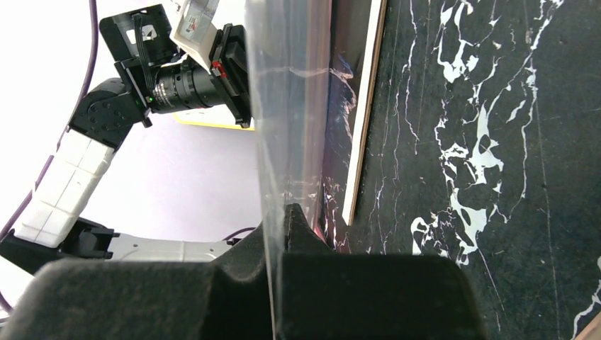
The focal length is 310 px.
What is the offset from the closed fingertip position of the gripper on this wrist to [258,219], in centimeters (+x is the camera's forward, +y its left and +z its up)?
(75.9, 11.8, -12.0)

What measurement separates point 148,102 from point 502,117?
363mm

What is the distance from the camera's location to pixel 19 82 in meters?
0.622

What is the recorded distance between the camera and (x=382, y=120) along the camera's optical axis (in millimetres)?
247

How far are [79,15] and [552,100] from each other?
0.776 metres

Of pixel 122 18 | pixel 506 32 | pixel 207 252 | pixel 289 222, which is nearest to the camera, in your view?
pixel 289 222

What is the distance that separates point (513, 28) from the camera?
13.1cm

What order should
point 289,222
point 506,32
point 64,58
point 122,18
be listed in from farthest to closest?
point 64,58, point 122,18, point 506,32, point 289,222

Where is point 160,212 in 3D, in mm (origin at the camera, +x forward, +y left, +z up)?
(820, 376, -106)

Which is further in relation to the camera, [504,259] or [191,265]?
[504,259]

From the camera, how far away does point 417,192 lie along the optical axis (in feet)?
0.701

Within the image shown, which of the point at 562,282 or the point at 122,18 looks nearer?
the point at 562,282

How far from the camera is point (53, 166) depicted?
367 millimetres

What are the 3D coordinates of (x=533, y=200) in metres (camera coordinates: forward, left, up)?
(0.131, -0.100, -0.012)

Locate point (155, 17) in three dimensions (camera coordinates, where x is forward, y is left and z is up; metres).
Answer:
(0.326, 0.156, 0.167)

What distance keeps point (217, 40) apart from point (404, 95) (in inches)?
8.19

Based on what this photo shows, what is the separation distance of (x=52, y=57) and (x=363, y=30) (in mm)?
679

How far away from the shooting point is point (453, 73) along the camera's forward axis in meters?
0.167

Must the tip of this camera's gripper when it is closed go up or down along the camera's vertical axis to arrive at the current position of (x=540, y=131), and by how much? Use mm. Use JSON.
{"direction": "up", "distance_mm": 35}

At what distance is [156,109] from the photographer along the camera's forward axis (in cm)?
37.8

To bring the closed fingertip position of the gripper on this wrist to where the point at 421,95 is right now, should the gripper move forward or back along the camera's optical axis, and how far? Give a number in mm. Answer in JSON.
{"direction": "forward", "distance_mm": 47}

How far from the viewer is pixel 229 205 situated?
863mm

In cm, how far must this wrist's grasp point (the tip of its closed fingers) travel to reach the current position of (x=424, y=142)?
10.8

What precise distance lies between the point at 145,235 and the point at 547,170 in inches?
35.43

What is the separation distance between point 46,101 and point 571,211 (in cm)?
85.4

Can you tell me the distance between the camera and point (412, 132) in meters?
0.210

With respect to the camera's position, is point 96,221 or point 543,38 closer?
point 543,38
